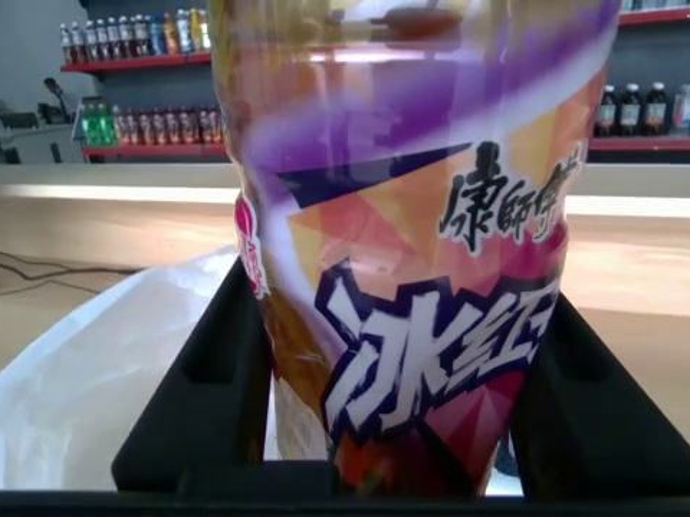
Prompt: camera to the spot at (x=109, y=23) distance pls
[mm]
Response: 2077 mm

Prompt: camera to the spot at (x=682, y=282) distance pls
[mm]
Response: 483 mm

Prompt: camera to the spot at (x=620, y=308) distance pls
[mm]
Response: 513 mm

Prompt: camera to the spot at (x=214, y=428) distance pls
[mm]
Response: 70 mm

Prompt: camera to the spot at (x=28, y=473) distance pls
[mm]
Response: 284 mm

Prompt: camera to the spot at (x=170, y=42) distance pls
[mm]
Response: 2089 mm

